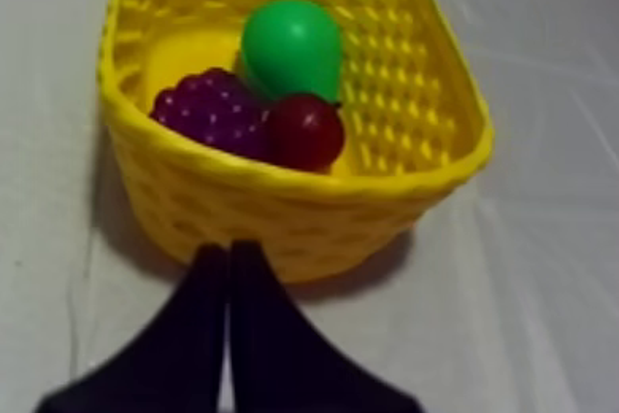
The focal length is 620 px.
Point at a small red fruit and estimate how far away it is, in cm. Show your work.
Position in the image: (303, 124)
Endpoints: (265, 132), (343, 132)
Apparent size = 343 - 265 = 78 px
Real size ≈ 4.4 cm
Depth = focal length · real size / apparent size = 620 · 4.4 / 78 = 35.0 cm
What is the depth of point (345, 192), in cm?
22.6
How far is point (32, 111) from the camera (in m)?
0.347
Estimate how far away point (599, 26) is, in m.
0.628
